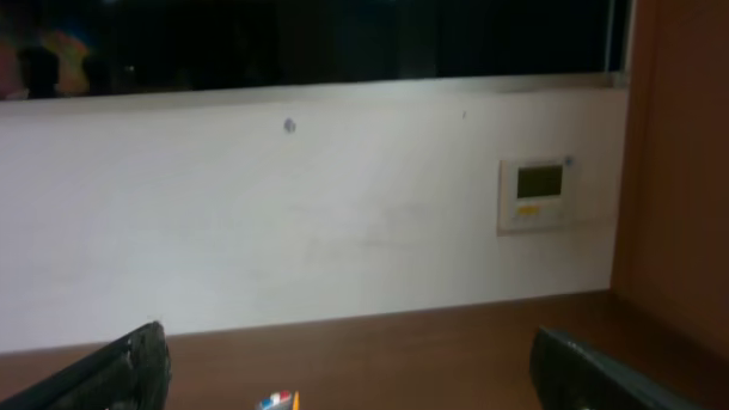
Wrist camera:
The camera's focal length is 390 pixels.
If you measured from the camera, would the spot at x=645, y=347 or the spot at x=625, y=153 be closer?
spot at x=645, y=347
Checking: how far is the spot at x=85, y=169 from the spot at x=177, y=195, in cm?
13.6
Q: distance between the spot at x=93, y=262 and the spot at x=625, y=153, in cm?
89.8
